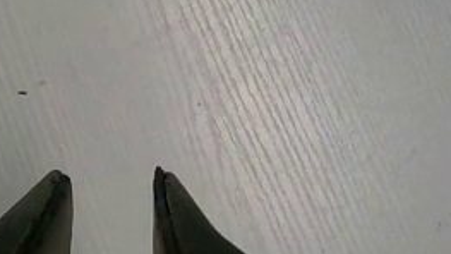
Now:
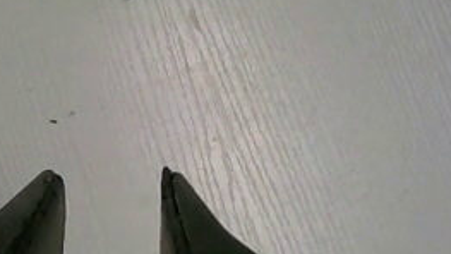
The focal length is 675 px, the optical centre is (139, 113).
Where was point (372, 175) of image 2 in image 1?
[376, 136]
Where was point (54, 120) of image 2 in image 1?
[23, 92]
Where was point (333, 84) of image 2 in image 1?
[330, 37]
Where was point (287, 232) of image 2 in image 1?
[282, 202]
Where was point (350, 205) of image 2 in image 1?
[352, 169]
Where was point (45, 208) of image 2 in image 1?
on the gripper
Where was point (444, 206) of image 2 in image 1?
out of view
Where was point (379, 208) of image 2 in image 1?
[384, 172]
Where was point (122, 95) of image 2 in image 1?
[96, 60]
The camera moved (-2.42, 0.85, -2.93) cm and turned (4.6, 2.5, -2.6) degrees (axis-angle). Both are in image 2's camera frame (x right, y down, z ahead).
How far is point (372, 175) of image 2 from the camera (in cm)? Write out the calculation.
In image 1: (376, 136)
Lens distortion: small
With the camera's turn undone = (376, 136) rotated by (-4.6, -2.5, 2.6) degrees = (342, 200)
Parallax in x = 342 - 372 = -30 px
Pixels from centre = 342 - 139 = 203 px
Depth = (focal length * move right - pixels from centre * move ahead) / parallax = (675 * (-2.42) - 203 * (-2.93)) / (-30) = (-1633.5 - (-594.79)) / (-30) = -1038.71 / (-30) = 34.6 cm
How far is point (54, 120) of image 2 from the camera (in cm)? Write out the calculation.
In image 1: (23, 92)
Lens distortion: small
With the camera's turn undone = (23, 92) rotated by (-4.6, -2.5, 2.6) degrees = (-8, 140)
Parallax in x = -8 - 54 = -62 px
Pixels from centre = -8 - 139 = -147 px
Depth = (focal length * move right - pixels from centre * move ahead) / parallax = (675 * (-2.42) - (-147) * (-2.93)) / (-62) = (-1633.5 - 430.71) / (-62) = -2064.21 / (-62) = 33.3 cm
